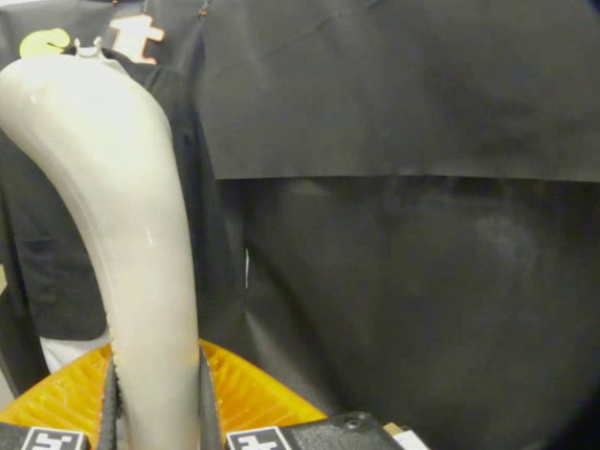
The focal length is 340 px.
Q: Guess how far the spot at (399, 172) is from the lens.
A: 57.5 cm.
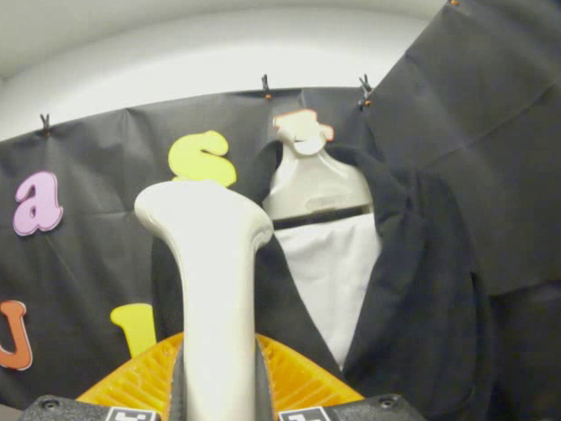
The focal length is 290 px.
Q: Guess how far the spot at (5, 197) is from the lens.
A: 61.4 cm.
